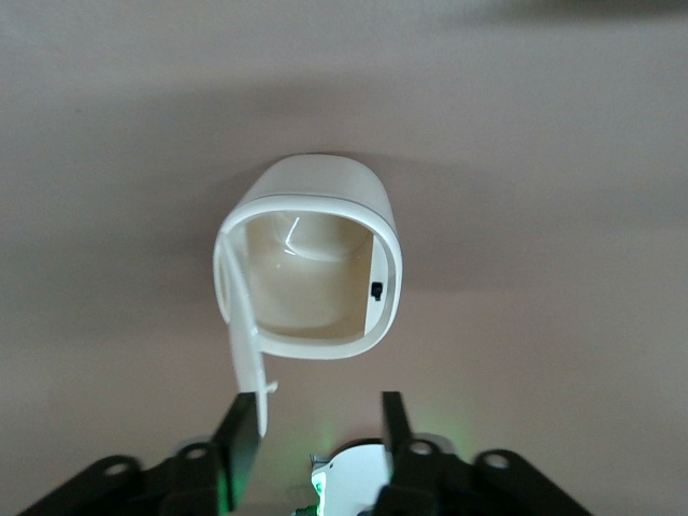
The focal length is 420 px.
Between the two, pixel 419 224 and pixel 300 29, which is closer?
pixel 300 29

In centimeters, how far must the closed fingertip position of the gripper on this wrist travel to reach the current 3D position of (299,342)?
17.3

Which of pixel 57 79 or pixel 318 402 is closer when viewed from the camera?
pixel 57 79

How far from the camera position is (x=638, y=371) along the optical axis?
0.496m

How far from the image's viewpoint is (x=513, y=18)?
1.060ft

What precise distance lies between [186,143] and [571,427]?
1.910ft

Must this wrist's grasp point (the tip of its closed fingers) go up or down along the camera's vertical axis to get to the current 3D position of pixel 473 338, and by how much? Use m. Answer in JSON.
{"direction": "down", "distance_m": 0.039}

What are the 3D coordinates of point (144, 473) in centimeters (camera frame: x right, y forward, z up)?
(-5.2, 10.4, -5.4)

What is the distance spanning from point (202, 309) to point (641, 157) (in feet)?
1.544

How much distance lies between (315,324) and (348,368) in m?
0.173

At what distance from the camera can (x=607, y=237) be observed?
16.19 inches

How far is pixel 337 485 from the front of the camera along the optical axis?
0.551m

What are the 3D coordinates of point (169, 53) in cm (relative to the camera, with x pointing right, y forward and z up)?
(-15.1, 34.5, 17.3)

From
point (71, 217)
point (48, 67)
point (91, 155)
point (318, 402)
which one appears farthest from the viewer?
point (318, 402)

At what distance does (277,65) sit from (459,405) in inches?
17.75

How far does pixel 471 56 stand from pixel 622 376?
1.384ft

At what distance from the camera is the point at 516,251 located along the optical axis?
42.3 centimetres

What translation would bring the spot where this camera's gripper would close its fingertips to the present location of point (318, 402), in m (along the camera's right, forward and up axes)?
(-0.030, 0.390, -0.136)

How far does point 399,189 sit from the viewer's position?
0.396 m

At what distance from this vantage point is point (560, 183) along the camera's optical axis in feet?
1.268

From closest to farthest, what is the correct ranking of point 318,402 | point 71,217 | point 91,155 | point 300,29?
point 300,29 < point 91,155 < point 71,217 < point 318,402

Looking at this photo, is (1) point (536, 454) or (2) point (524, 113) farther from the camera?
(1) point (536, 454)

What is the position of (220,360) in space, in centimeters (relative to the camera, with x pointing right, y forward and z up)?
(-15.9, 51.5, -12.7)

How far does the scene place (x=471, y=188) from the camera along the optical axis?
0.392 m

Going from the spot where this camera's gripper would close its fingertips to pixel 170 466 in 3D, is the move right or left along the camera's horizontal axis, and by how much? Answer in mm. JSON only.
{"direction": "left", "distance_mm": 34}

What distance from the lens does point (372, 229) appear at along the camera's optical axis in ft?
0.884

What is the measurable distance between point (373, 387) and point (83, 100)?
438mm
